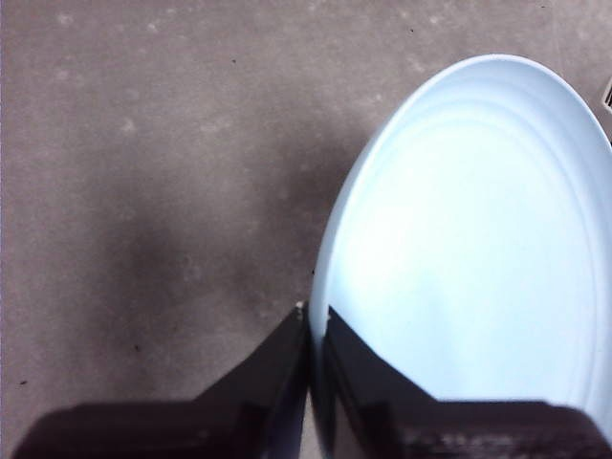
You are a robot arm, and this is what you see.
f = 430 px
Give me the range from the camera to pixel column 120, row 70.
A. 238.1cm
B. 133.5cm
C. 42.0cm
D. 74.9cm
Answer: C
Give me the range from the camera to pixel column 499, row 107.
A. 18.5cm
B. 34.8cm
C. 65.5cm
D. 9.9cm
Answer: A
Give me the range from the camera to pixel column 384, row 22.
A. 200.9cm
B. 103.3cm
C. 53.1cm
Answer: C
Give me the range from the camera to pixel column 99, row 388.
A. 50.0cm
B. 30.1cm
Answer: B
Give me the range from the camera to pixel column 96, row 176.
A. 36.8cm
B. 17.2cm
Answer: A
Give me the range from the camera to pixel column 506, row 359.
A. 30.6cm
B. 19.7cm
C. 12.7cm
D. 8.1cm
Answer: B
